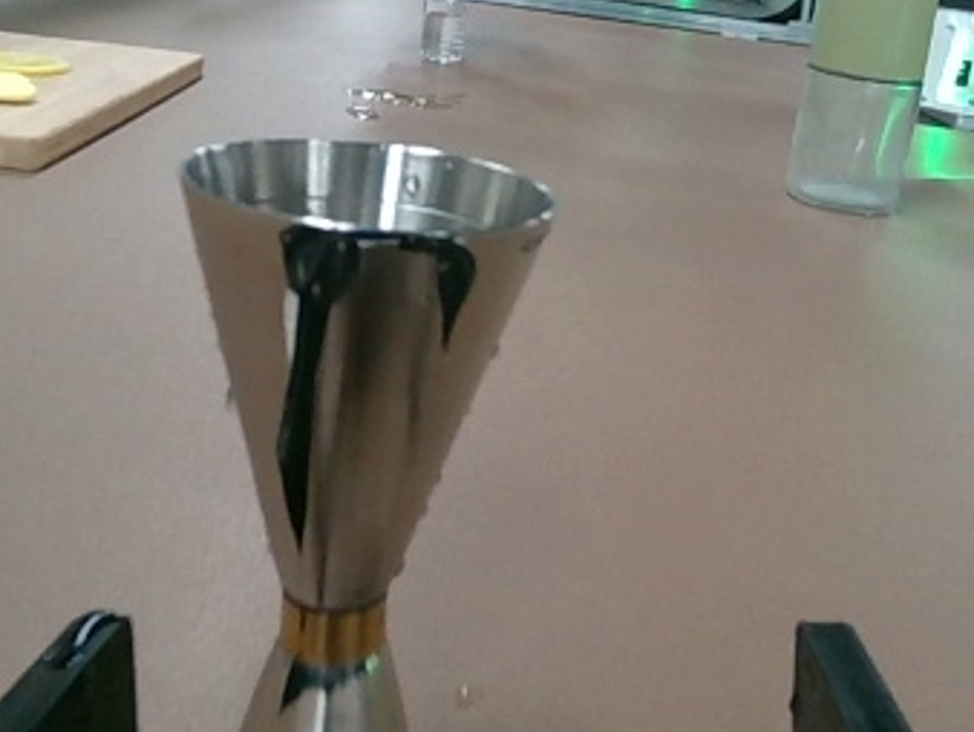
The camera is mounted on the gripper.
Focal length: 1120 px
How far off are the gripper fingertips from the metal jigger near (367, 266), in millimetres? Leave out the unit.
70
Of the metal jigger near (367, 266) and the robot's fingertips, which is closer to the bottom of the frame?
the robot's fingertips
